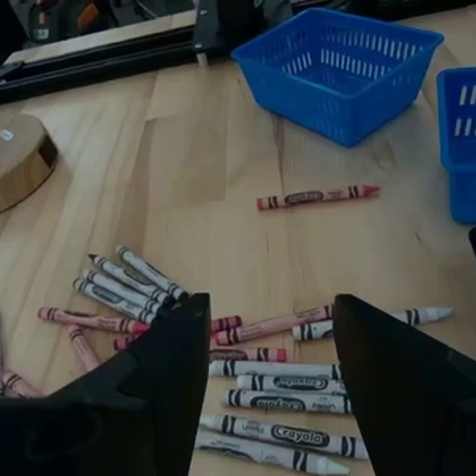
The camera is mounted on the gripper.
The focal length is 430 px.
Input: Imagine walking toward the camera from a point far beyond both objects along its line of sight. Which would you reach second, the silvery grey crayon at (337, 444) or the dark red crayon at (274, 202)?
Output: The silvery grey crayon
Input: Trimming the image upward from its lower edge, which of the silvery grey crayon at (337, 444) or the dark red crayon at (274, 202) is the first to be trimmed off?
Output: The silvery grey crayon
